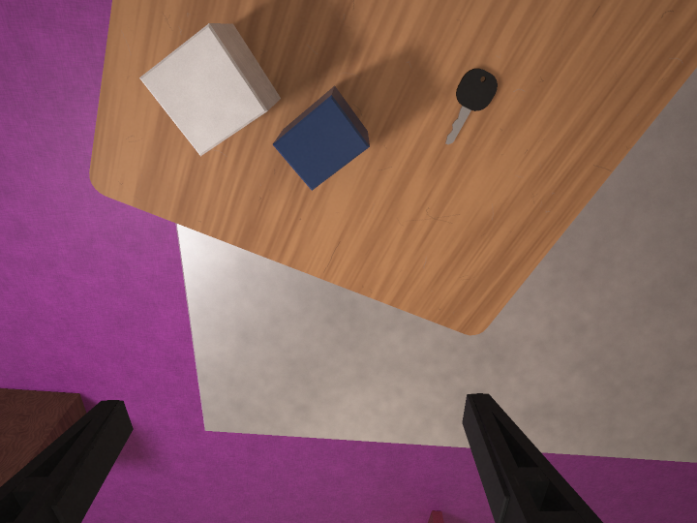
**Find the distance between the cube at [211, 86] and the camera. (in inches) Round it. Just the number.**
10

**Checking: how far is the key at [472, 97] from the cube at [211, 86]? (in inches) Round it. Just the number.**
7

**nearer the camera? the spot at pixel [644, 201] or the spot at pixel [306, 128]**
spot at pixel [306, 128]

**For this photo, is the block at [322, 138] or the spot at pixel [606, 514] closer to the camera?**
block at [322, 138]

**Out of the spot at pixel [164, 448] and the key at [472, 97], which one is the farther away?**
spot at pixel [164, 448]

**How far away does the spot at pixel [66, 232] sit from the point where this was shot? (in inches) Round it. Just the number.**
44

